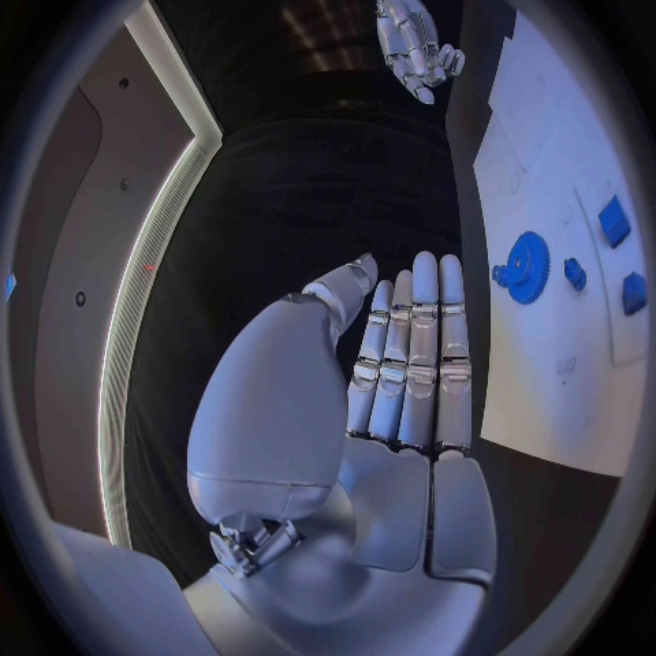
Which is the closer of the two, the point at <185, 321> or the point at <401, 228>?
The point at <401, 228>.
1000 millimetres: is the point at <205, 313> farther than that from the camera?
No.
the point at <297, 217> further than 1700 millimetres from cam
No.
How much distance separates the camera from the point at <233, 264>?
About 768 millimetres.
